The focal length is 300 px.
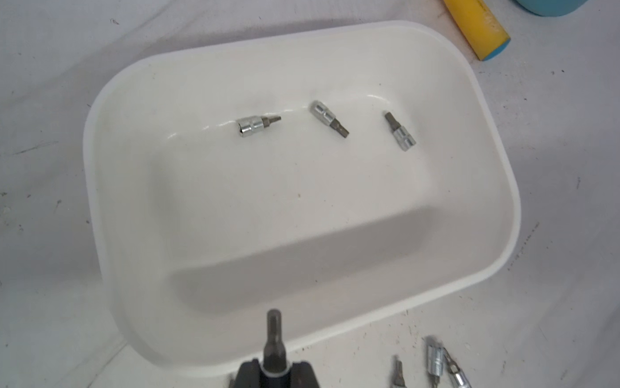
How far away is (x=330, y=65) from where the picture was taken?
0.735 ft

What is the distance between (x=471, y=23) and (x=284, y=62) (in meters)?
0.199

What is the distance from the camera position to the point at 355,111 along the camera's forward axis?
10.35 inches

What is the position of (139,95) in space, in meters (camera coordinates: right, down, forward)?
(-0.102, -0.055, 0.172)

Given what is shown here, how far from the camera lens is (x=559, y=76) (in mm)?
336

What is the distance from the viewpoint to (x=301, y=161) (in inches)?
9.46

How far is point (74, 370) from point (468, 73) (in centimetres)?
31.8

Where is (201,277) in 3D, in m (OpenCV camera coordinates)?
(-0.077, 0.055, 0.202)

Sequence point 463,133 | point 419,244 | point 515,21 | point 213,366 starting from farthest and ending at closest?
1. point 515,21
2. point 419,244
3. point 463,133
4. point 213,366

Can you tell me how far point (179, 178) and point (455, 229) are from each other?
0.693ft

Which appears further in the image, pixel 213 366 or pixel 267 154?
pixel 267 154

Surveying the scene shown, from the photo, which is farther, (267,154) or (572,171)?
(572,171)

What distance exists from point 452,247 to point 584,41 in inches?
11.42

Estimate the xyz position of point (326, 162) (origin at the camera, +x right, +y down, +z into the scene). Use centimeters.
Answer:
(1.2, -2.3, 24.6)

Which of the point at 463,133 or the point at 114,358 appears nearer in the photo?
the point at 114,358

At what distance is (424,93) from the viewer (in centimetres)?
24.8

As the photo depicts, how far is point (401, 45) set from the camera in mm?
225

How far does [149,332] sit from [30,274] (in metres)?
0.111

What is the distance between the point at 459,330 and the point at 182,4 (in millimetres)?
338

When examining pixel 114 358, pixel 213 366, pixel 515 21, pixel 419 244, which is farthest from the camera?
pixel 515 21

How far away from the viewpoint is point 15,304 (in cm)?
17.2

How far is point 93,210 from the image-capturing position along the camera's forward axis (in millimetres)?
138

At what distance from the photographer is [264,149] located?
9.25 inches
